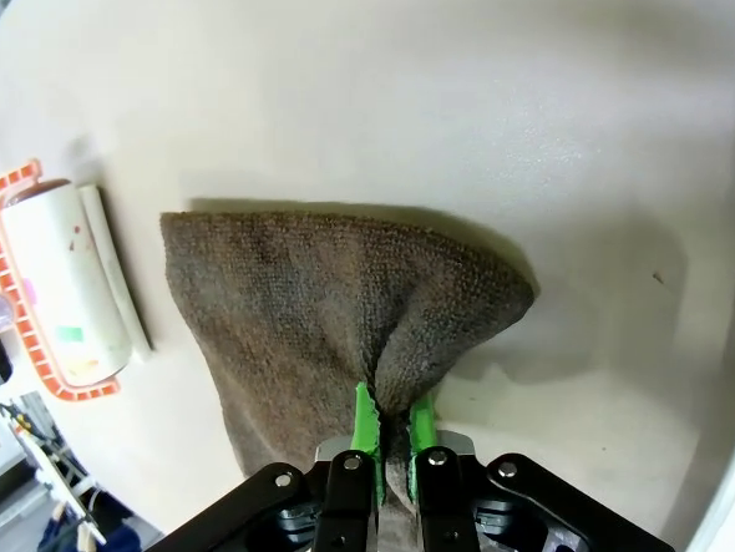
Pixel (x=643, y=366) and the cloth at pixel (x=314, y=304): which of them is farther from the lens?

cloth at pixel (x=314, y=304)

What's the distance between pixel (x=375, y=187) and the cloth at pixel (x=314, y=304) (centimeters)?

4.3

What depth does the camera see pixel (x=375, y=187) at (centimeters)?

13.7

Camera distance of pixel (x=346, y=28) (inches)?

4.7

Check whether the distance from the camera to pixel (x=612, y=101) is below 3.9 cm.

No.

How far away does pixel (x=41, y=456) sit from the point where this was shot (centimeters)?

167.1

